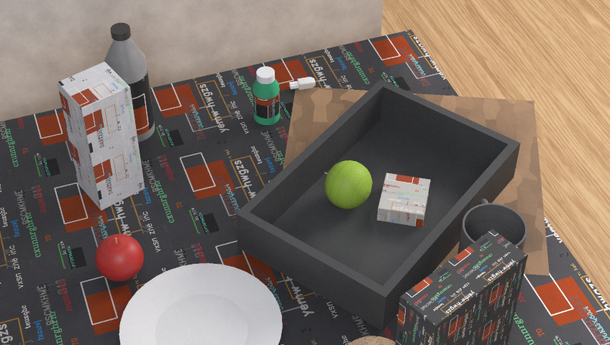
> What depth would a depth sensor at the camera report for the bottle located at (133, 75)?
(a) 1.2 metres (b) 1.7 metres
b
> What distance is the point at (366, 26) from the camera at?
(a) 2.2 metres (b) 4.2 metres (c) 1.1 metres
a
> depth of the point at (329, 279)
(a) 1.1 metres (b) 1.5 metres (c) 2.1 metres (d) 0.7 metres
b
